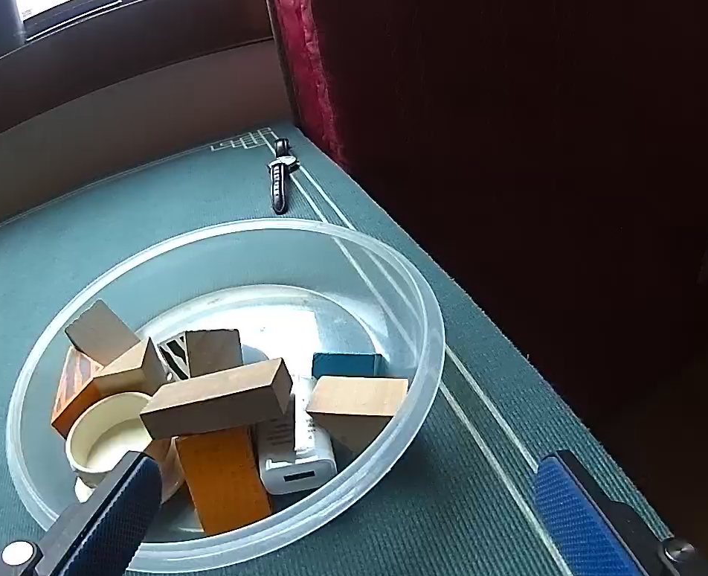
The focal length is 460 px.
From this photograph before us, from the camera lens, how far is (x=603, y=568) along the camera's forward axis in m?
0.067

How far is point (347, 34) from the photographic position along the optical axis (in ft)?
1.333

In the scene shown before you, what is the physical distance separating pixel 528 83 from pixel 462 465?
1.544 ft

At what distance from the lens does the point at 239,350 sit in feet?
0.719

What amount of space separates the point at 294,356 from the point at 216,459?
8.6 centimetres

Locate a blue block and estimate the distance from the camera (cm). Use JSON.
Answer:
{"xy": [346, 365], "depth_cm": 21.1}

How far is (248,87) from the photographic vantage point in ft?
2.083

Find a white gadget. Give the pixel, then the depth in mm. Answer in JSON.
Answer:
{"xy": [297, 453], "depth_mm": 168}

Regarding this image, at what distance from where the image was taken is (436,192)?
513 millimetres

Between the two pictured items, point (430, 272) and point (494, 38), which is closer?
point (430, 272)

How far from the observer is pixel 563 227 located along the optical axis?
60.3 cm

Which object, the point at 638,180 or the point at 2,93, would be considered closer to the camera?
the point at 2,93

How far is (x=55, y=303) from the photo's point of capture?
1.070 ft

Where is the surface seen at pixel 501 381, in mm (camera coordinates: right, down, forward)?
(73, 45, 214)

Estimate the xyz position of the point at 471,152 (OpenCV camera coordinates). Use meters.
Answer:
(0.136, -0.157, 0.503)

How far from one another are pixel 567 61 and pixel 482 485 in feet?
1.744

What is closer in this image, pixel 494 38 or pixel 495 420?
pixel 495 420

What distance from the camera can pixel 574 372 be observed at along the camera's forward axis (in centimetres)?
77.9

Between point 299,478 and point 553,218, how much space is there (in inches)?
21.44
